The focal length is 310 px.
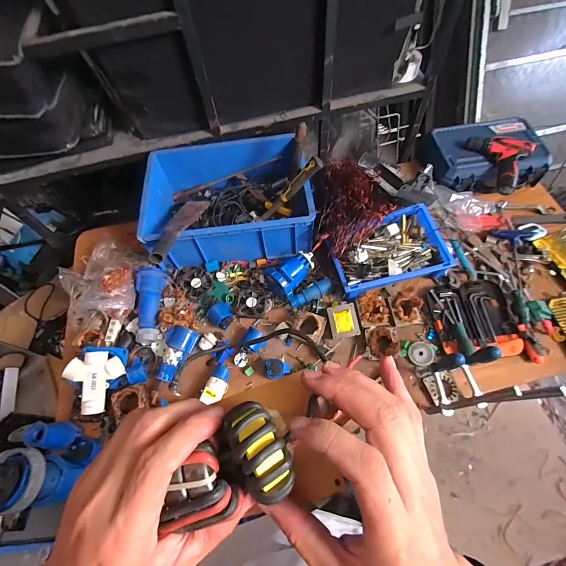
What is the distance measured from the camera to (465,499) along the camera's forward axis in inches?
49.38

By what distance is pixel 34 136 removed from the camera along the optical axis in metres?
0.849

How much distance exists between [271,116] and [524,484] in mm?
1742

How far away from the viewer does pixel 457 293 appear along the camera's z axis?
0.890 m

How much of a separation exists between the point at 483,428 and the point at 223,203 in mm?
1452

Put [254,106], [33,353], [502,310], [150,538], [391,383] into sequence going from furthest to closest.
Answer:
[33,353], [254,106], [502,310], [391,383], [150,538]

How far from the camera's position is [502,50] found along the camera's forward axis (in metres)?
1.578

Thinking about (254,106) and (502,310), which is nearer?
(502,310)

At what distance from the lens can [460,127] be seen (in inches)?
42.94

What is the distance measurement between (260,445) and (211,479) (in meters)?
0.036

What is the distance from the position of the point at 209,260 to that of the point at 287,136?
1.687ft

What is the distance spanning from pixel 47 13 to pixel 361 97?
2.935 feet

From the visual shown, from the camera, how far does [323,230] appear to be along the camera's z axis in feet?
2.745

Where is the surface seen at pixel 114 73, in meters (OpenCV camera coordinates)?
(-0.458, -0.570, 0.850)

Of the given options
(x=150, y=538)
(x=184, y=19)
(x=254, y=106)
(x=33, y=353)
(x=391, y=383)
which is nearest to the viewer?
(x=150, y=538)

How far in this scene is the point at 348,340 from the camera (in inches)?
33.70

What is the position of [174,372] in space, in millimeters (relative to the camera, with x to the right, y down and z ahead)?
(-283, 233, 813)

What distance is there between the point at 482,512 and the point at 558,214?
45.66 inches

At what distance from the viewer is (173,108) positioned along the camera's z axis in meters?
0.981

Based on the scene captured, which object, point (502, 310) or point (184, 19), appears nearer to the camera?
point (184, 19)

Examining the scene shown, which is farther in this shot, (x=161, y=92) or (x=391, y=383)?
(x=161, y=92)

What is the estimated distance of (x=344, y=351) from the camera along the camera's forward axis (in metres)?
0.853

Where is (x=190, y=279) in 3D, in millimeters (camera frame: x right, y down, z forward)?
(-274, -10, 922)
